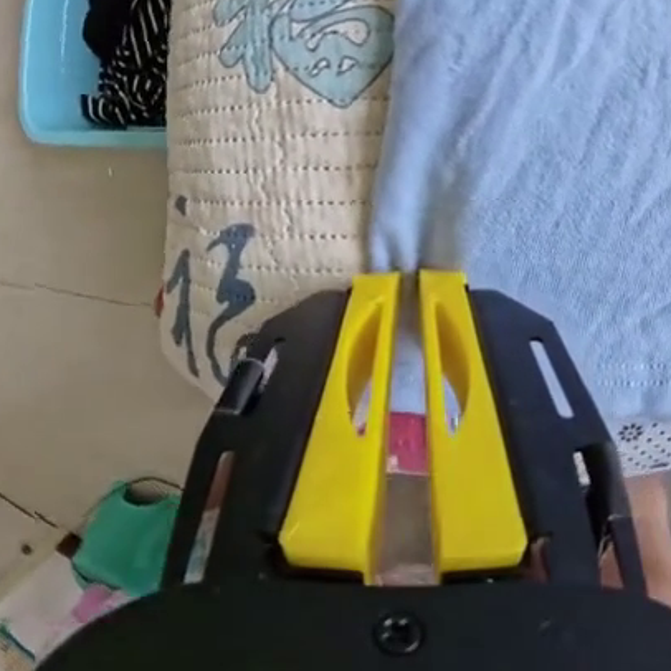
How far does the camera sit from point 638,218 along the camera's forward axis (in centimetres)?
16.1

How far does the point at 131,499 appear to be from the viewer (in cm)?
132.8

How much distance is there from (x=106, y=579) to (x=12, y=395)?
76.5 cm

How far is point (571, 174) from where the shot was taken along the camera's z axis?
164 millimetres

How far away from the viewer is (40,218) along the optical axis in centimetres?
111.4

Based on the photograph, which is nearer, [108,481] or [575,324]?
[575,324]

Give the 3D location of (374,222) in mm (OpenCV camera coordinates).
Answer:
(17, -50, 201)

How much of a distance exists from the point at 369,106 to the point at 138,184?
927 mm

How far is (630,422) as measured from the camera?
7.68 inches

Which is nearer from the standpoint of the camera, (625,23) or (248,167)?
(625,23)

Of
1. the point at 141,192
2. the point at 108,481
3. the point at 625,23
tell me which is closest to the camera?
the point at 625,23

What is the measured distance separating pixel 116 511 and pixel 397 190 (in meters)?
1.373

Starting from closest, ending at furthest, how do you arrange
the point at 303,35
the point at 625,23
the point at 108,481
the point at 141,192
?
the point at 625,23
the point at 303,35
the point at 141,192
the point at 108,481

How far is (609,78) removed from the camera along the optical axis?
14.5cm

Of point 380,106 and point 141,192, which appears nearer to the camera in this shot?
point 380,106

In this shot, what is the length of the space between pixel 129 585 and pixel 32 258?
90.3cm

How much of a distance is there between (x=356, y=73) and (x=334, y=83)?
0.038 feet

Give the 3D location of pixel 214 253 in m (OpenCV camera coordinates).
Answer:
(-0.069, -0.044, 0.255)

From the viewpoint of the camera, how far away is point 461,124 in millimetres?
173

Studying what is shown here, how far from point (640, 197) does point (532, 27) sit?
8.5cm

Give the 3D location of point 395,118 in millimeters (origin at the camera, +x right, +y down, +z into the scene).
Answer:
(24, -93, 184)

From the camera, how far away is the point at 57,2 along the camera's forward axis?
1.854 ft

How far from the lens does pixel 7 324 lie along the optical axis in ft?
4.323
